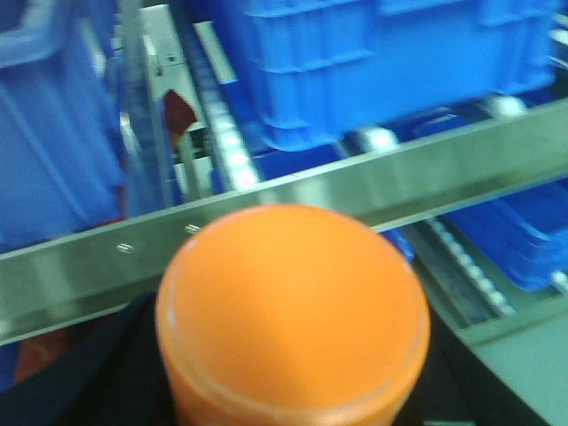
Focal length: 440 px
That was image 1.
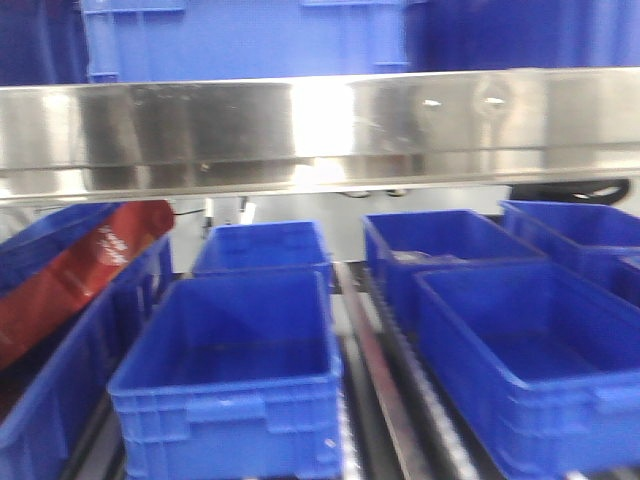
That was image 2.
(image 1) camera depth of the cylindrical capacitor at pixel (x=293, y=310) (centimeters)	7.6
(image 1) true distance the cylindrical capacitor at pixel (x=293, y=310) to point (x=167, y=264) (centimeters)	31.6
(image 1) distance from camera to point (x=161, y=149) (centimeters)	43.3
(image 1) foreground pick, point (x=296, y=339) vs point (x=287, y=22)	point (x=296, y=339)
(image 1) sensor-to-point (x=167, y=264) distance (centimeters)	37.5
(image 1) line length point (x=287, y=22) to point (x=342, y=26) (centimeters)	4.6
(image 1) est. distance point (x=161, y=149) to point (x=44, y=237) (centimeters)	13.0
